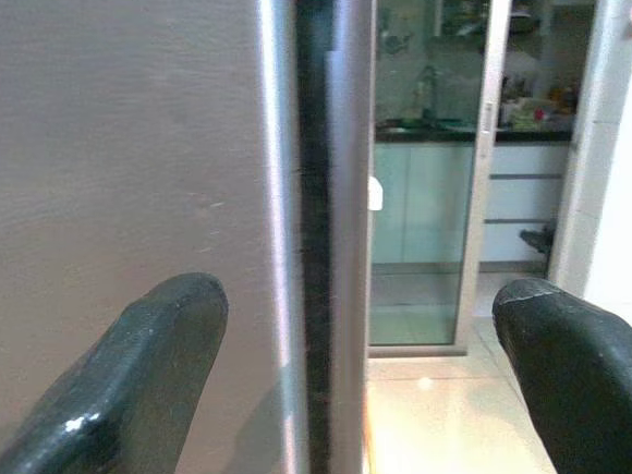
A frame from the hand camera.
Of the surface at (x=192, y=379) and the surface at (x=250, y=289), the one sitting further away is the surface at (x=250, y=289).
Comparing the surface at (x=288, y=48) and the surface at (x=264, y=278), the smaller distance from the camera belongs to the surface at (x=288, y=48).
In camera coordinates, the surface at (x=162, y=384) has a depth of 69 millimeters.
The z-distance from the camera to the surface at (x=312, y=420) is 204 millimeters.
Along the camera's viewing axis, the surface at (x=345, y=220) is 169 millimeters out.
The 3D distance between the surface at (x=264, y=278) and the surface at (x=288, y=48) comes to 82 millimeters.
Measured point to point, the surface at (x=345, y=220) and the surface at (x=312, y=420) are 99 millimeters apart.
